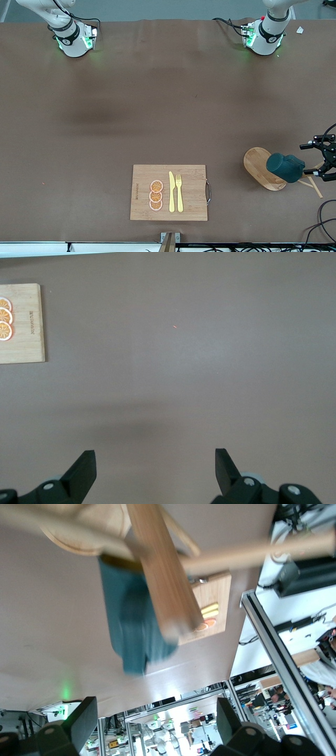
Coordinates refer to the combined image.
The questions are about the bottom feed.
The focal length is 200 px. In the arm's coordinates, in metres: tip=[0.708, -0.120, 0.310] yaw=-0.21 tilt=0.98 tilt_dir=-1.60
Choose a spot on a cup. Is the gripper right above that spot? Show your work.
Cup: at (131, 625)
Going straight down, the gripper lands at: (144, 659)
Offset right in the picture ≈ -0.002 m
Offset up in the picture ≈ 0.030 m
Picture right, in the arm's axes = (cos(yaw), sin(yaw)) = (cos(-0.21), sin(-0.21)) = (0.978, -0.208)
Picture up, in the arm's axes = (-sin(yaw), cos(yaw)) = (0.208, 0.978)
Move = offset right × picture right + offset up × picture up = -0.002 × (0.978, -0.208) + 0.030 × (0.208, 0.978) = (0.004, 0.030) m
Goal = tip + move = (0.708, -0.120) + (0.004, 0.030) = (0.712, -0.090) m
Length of the move = √(0.004² + 0.030²) = 0.030 m
Lined up (within 0.02 m)? 0.030 ≥ 0.02, so no
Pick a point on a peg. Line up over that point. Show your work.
Peg: at (252, 554)
Going straight down, the gripper lands at: (144, 659)
Offset right in the picture ≈ 0.099 m
Offset up in the picture ≈ 0.070 m
Picture right, in the arm's axes = (cos(yaw), sin(yaw)) = (cos(-0.21), sin(-0.21)) = (0.978, -0.208)
Picture up, in the arm's axes = (-sin(yaw), cos(yaw)) = (0.208, 0.978)
Move = offset right × picture right + offset up × picture up = 0.099 × (0.978, -0.208) + 0.070 × (0.208, 0.978) = (0.111, 0.048) m
Goal = tip + move = (0.708, -0.120) + (0.111, 0.048) = (0.819, -0.072) m
Length of the move = √(0.111² + 0.048²) = 0.121 m
Lined up before the move (within 0.02 m)? 0.121 ≥ 0.02, so no
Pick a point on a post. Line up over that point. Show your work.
Post: at (163, 567)
Going straight down, the gripper lands at: (144, 659)
Offset right in the picture ≈ 0.028 m
Offset up in the picture ≈ 0.082 m
Picture right, in the arm's axes = (cos(yaw), sin(yaw)) = (cos(-0.21), sin(-0.21)) = (0.978, -0.208)
Picture up, in the arm's axes = (-sin(yaw), cos(yaw)) = (0.208, 0.978)
Move = offset right × picture right + offset up × picture up = 0.028 × (0.978, -0.208) + 0.082 × (0.208, 0.978) = (0.044, 0.074) m
Goal = tip + move = (0.708, -0.120) + (0.044, 0.074) = (0.752, -0.046) m
Length of the move = √(0.044² + 0.074²) = 0.086 m
Lined up before the move (within 0.02 m)? 0.086 ≥ 0.02, so no
